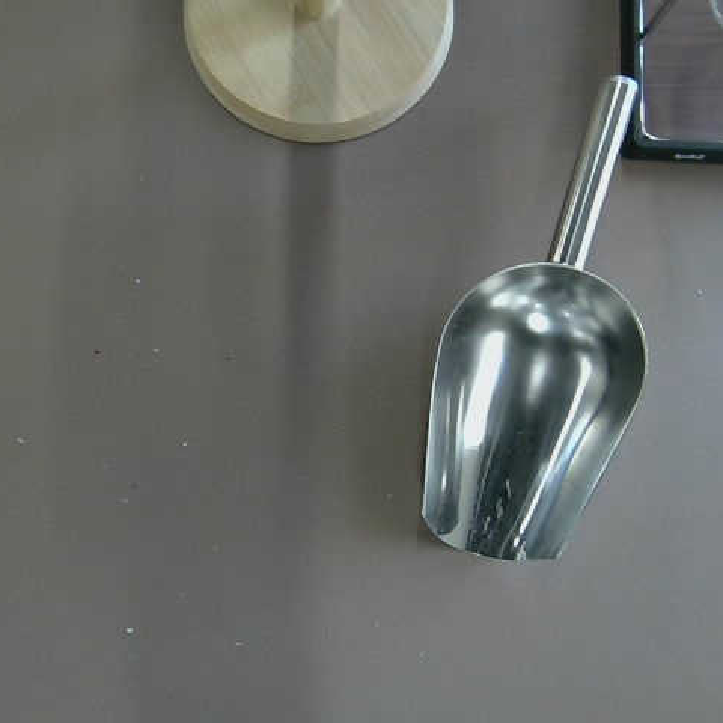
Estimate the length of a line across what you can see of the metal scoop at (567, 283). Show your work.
Physical size ≈ 23.7 cm
Edges: (477, 554), (634, 84)
Size in pixels = √((634 - 477)² + (554 - 84)²) = 496 px
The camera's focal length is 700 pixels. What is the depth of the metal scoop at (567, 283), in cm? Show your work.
Distance from the camera = focal length · physical size / size in pixels = 700 · 23.7 / 496 = 33.4 cm
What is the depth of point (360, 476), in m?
0.360
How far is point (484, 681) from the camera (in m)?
0.345
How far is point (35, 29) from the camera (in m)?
0.396
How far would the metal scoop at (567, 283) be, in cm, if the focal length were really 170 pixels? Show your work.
Distance from the camera = focal length · physical size / size in pixels = 170 · 23.7 / 496 = 8.1 cm
